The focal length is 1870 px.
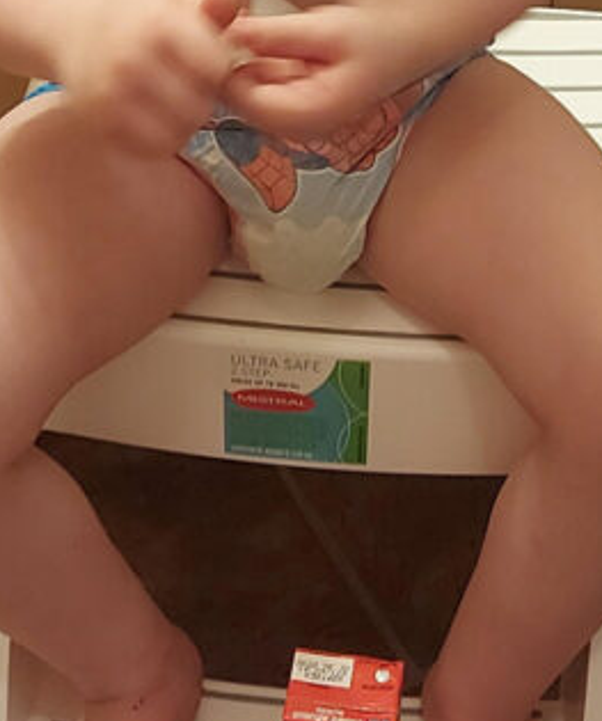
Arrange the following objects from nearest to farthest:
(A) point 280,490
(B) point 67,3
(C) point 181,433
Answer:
(B) point 67,3 → (C) point 181,433 → (A) point 280,490

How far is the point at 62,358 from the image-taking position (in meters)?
0.77

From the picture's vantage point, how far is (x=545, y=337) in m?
0.77

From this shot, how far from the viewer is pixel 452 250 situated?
80 centimetres

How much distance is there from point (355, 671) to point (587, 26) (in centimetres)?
42

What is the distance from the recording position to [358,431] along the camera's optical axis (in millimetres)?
849

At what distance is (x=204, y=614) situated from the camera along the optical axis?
109 cm

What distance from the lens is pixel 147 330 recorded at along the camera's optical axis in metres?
0.82

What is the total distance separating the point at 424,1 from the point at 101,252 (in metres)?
0.17

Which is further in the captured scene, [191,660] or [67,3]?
[191,660]

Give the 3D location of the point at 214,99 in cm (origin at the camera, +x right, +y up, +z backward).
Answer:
(-3, 10, -68)

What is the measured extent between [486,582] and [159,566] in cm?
34

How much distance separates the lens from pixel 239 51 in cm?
70

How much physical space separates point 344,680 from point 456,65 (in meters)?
0.28

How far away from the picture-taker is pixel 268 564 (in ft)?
3.69

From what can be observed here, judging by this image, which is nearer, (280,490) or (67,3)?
(67,3)

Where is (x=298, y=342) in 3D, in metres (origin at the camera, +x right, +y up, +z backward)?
(0.00, 0.01, -0.83)

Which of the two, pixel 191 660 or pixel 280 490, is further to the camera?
pixel 280 490

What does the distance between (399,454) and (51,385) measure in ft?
0.56

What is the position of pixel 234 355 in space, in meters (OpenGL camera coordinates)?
(-0.03, 0.00, -0.83)

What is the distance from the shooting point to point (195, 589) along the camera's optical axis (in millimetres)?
1107

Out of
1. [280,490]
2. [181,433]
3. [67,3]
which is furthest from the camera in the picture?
[280,490]
